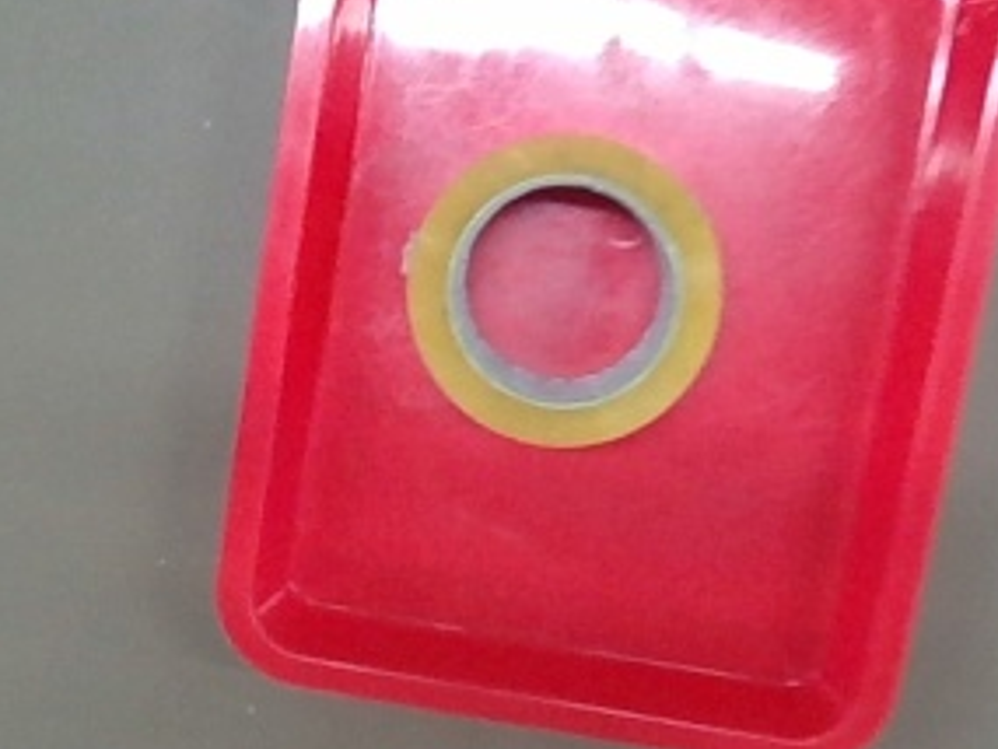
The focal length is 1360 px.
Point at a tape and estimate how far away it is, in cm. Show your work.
Pixel: (565, 285)
Edge pixels: (407, 292), (723, 292)
Size in the image = 723 - 407 = 316 px
Physical size ≈ 11.7 cm
Distance = focal length * physical size / size in the image = 1360 * 11.7 / 316 = 50.4 cm
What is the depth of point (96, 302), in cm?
54.2
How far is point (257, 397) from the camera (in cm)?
51.3
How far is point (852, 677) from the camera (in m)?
0.53
